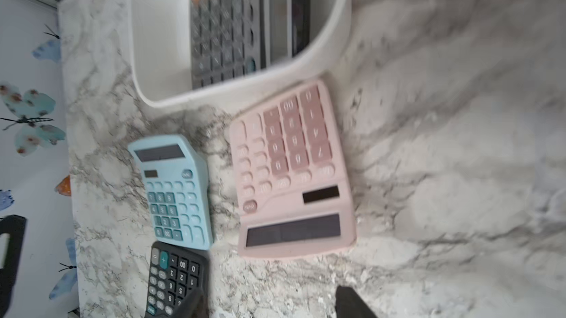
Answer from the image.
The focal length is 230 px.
[request] To bring the light blue calculator seen at 173,168 horizontally closer to the pink calculator seen at 296,207, is moving it leftward in the image the wrong way?
[reply] Yes
[request] Which direction would be a mistaken instruction for sliding from the light blue calculator seen at 173,168 over to the pink calculator seen at 296,207 in this image, right or left?
[reply] Left
